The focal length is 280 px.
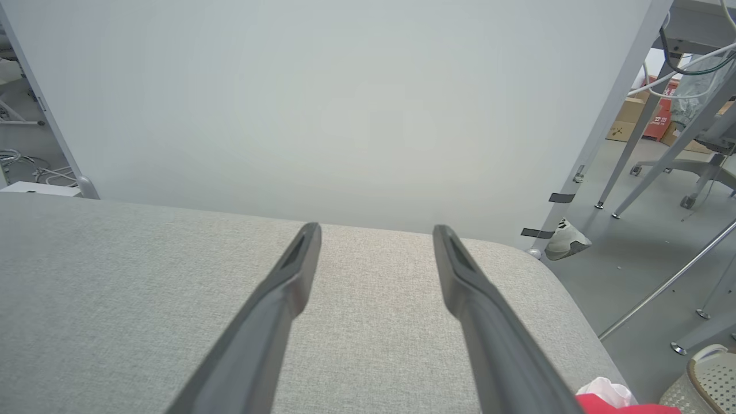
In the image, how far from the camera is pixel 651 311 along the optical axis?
97.0 centimetres

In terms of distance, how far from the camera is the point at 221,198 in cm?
71.3

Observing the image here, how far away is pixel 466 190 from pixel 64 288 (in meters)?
0.632

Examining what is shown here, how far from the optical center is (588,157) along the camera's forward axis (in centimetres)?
51.7

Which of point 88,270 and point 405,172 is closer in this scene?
point 88,270

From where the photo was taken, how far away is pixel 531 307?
355mm

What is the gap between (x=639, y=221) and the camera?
4.516 feet

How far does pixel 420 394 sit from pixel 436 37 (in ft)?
1.615

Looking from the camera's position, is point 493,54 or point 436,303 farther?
point 493,54

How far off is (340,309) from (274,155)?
418 millimetres

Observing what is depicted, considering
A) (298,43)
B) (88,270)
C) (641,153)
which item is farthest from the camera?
(641,153)

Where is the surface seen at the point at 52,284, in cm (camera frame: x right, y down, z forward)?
(-35.8, 9.0, 30.1)

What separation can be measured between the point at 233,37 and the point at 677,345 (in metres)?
1.511

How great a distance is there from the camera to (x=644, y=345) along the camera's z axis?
866mm

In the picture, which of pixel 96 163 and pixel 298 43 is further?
pixel 96 163

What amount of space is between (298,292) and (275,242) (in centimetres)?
34.4

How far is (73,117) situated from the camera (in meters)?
0.653

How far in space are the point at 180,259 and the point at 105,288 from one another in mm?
79

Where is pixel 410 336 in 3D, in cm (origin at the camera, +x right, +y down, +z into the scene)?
(4.6, 13.8, 29.7)

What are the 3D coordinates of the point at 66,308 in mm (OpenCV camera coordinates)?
(-316, 108, 280)

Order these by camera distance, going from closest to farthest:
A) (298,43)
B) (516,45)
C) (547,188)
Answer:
1. (516,45)
2. (298,43)
3. (547,188)

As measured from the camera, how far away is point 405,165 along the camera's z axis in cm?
58.3

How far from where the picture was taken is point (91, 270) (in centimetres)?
32.5
